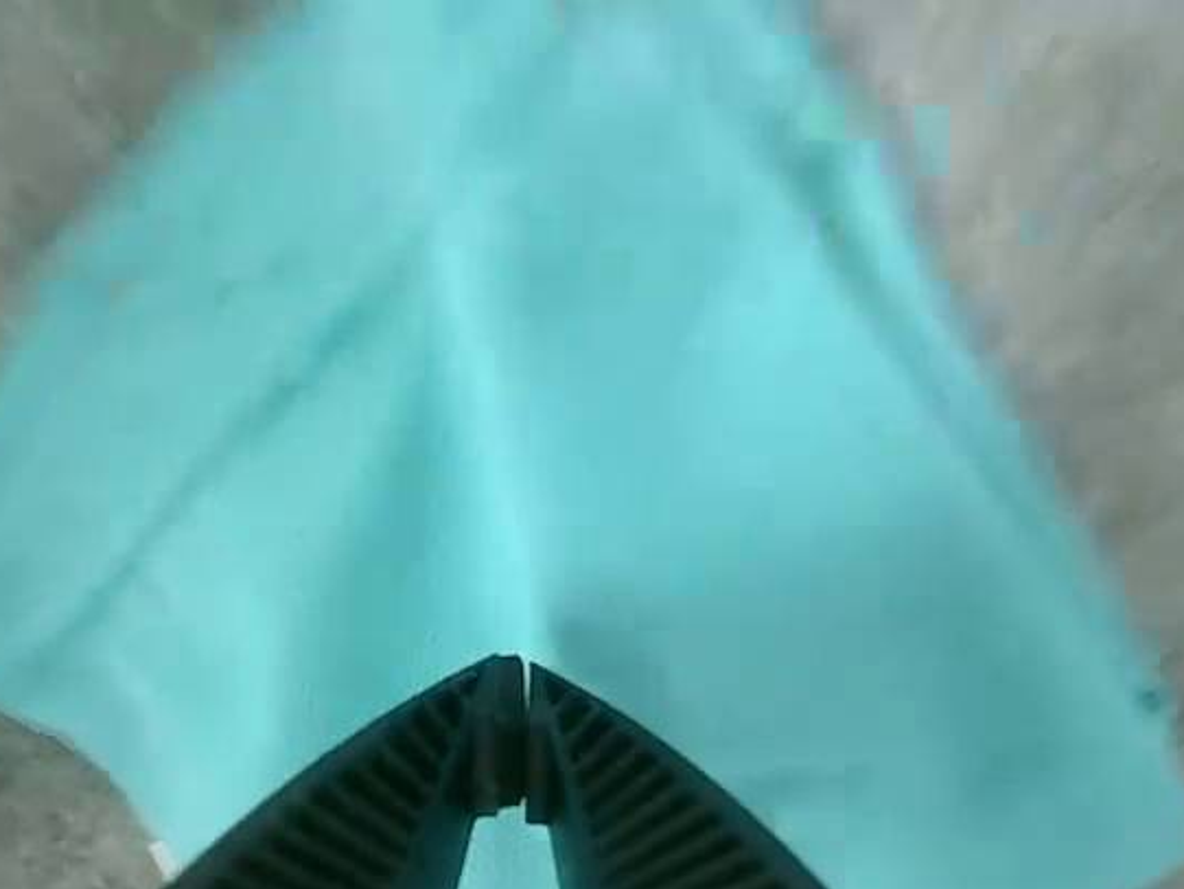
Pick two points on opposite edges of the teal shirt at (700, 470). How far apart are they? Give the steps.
True size ≈ 17.3 cm
Edge pixels: (6, 346), (1083, 539)
Apparent size = √((1083 - 6)² + (539 - 346)²) = 1094 px
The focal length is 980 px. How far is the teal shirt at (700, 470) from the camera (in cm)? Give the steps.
Distance = focal length · true size / apparent size = 980 · 17.3 / 1094 = 15.5 cm
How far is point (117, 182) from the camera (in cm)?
14.5
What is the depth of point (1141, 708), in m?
0.17
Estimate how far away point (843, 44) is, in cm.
14.4
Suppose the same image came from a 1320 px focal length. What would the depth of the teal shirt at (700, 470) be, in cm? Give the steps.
Distance = focal length · true size / apparent size = 1320 · 17.3 / 1094 = 20.9 cm
